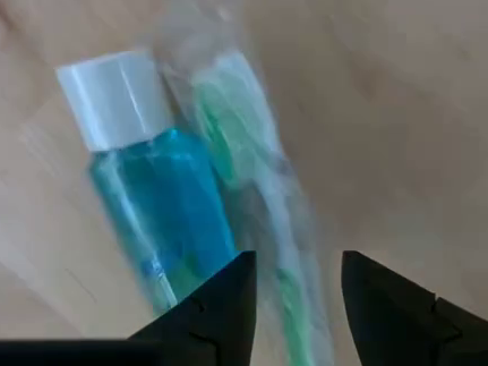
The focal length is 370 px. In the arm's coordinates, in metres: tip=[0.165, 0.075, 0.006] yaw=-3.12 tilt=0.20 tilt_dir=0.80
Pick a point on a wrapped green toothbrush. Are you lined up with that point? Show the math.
Wrapped green toothbrush: pixel (251, 201)
Spot straight below the gripper: (302, 236)
Gap right in the picture ≈ -0.017 m
Gap up in the picture ≈ 0.012 m
Picture right, in the arm's axes = (cos(yaw), sin(yaw)) = (cos(-3.12), sin(-3.12)) = (-1.000, -0.022)
Picture up, in the arm's axes = (-sin(yaw), cos(yaw)) = (0.022, -1.000)
Move = gap right × picture right + gap up × picture up = -0.017 × (-1.000, -0.022) + 0.012 × (0.022, -1.000) = (0.017, -0.012) m
New position = tip + move = (0.165, 0.075) + (0.017, -0.012) = (0.182, 0.063) m
Length of the move = √(0.017² + (-0.012)²) = 0.021 m
Lined up (within 0.02 m)? 0.021 ≥ 0.02, so no
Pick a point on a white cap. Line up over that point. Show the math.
White cap: pixel (118, 101)
Spot straight below the gripper: (302, 236)
Gap right in the picture ≈ -0.052 m
Gap up in the picture ≈ 0.045 m
Picture right, in the arm's axes = (cos(yaw), sin(yaw)) = (cos(-3.12), sin(-3.12)) = (-1.000, -0.022)
Picture up, in the arm's axes = (-sin(yaw), cos(yaw)) = (0.022, -1.000)
Move = gap right × picture right + gap up × picture up = -0.052 × (-1.000, -0.022) + 0.045 × (0.022, -1.000) = (0.053, -0.044) m
New position = tip + move = (0.165, 0.075) + (0.053, -0.044) = (0.218, 0.031) m
Length of the move = √(0.053² + (-0.044)²) = 0.069 m
Already lined up (within 0.02 m)? 0.069 ≥ 0.02, so no
